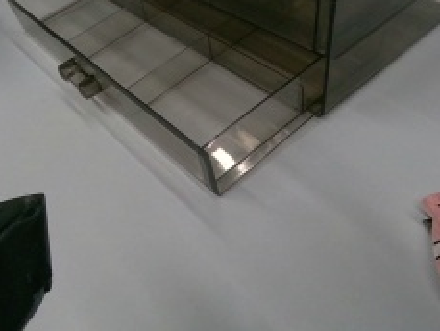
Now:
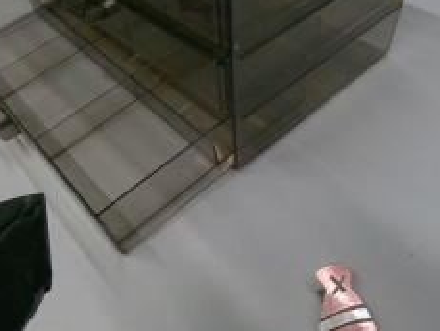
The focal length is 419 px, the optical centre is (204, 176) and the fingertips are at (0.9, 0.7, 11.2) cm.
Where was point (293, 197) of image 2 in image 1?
[382, 139]
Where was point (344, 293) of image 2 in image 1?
out of view
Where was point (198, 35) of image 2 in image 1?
out of view
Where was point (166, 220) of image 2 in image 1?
[256, 164]
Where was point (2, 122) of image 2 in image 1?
[84, 80]
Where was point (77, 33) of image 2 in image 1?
[147, 1]
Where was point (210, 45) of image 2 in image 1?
out of view
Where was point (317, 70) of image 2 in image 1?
[399, 17]
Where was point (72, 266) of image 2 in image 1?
[165, 210]
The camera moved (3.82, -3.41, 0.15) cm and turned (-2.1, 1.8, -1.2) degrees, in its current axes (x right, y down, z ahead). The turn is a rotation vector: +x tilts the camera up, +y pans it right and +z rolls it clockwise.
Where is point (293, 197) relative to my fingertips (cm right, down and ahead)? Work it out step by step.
Match in image 1: (382, 139)
Lens distortion: small
Corrected for the turn = (382, 139) rotated by (2.1, -1.8, 1.2) degrees = (368, 128)
Disparity in x = 368 − 293 = 75 px
Pixels from centre = 368 − 204 = 164 px
Depth = (focal length × move right − pixels from centre × move ahead) ÷ disparity = (419 × 3.82 − 164 × 0.15) ÷ 75 = (1600.58 − 24.6) ÷ 75 = 1575.98 ÷ 75 = 21.0 cm
Right of the camera = (x − centre x) × depth ÷ focal length = (293 − 204) × 21.0 ÷ 419 = 4.5 cm
Down from the camera = (y − centre y) × depth ÷ focal length = (197 − 176) × 21.0 ÷ 419 = 1.1 cm
From the fingertips = (right, down, depth) − fingertips = (4.5, 1.1, 21.0) − (0.9, 0.7, 11.2) = (3.6, 0.4, 9.8) cm
Would the fingertips close on that exact spot? no
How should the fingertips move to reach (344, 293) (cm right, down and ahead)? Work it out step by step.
Match in image 1: out of view, so can't triangulate
Depth ≈ 17.0 cm
Right of the camera = (x − centre x) × depth ÷ focal length = (344 − 204) × 17.0 ÷ 419 = 5.7 cm
Down from the camera = (y − centre y) × depth ÷ focal length = (293 − 176) × 17.0 ÷ 419 = 4.7 cm
From the fingertips = (right, down, depth) − fingertips = (5.7, 4.7, 17.0) − (0.9, 0.7, 11.2) = (4.8, 4.0, 5.8) cm
Would the fingertips close on that exact spot? no
